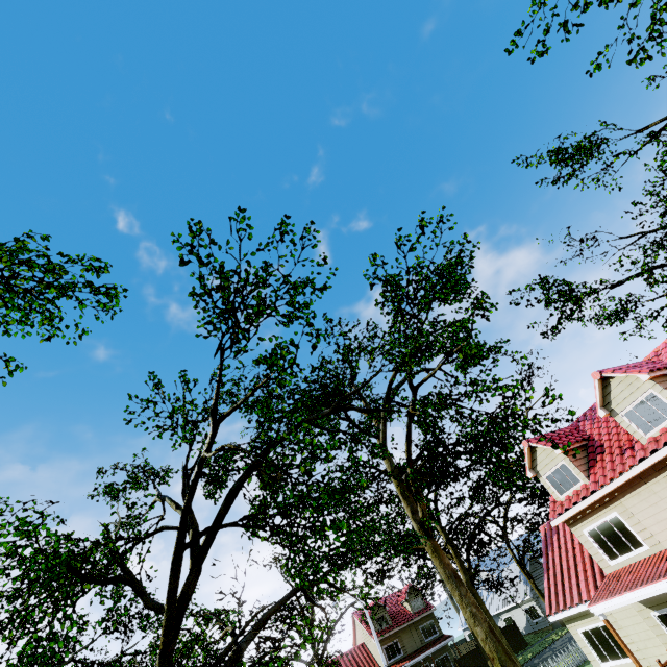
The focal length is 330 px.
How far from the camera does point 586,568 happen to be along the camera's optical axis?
1609 cm

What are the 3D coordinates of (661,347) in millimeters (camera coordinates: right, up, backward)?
(14381, -617, -14633)

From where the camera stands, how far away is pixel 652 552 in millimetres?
12516

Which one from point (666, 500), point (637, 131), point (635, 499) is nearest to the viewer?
point (666, 500)

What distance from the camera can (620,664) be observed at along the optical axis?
14.6 m

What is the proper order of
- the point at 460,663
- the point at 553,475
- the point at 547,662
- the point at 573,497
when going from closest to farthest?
the point at 573,497 < the point at 553,475 < the point at 547,662 < the point at 460,663

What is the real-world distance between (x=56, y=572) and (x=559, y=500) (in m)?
18.6

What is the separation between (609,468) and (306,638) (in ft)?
46.3

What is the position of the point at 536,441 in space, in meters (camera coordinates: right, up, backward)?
(9.85, -5.24, -16.20)

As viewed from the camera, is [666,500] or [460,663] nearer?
[666,500]

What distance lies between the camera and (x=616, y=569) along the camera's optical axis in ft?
44.8

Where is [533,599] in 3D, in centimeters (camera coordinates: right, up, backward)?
(2326, -3104, -3888)

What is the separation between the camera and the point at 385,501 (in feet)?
116

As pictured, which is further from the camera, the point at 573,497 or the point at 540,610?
the point at 540,610

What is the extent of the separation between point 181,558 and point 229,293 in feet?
19.2

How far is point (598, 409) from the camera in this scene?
533 inches

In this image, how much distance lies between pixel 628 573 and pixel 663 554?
149 cm

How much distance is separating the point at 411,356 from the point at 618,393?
948 cm

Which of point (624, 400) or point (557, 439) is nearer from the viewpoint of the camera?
point (624, 400)

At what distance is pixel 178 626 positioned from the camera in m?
7.05

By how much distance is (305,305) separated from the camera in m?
7.10

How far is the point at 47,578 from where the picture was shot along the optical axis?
6.70m

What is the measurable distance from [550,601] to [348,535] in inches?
797
